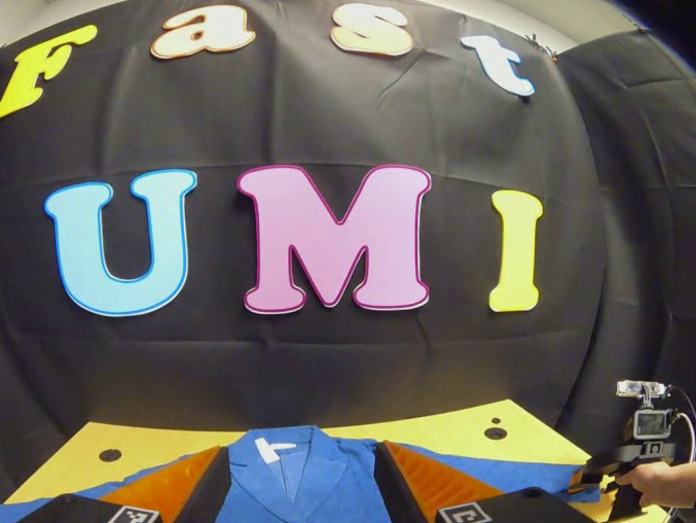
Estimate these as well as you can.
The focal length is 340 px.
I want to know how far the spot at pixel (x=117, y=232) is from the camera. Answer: ~511 mm
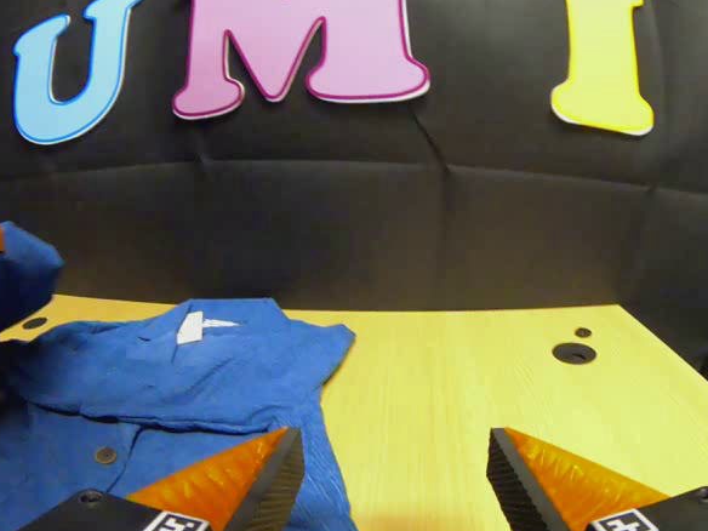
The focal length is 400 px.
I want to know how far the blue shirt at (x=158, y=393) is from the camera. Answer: ~344 mm
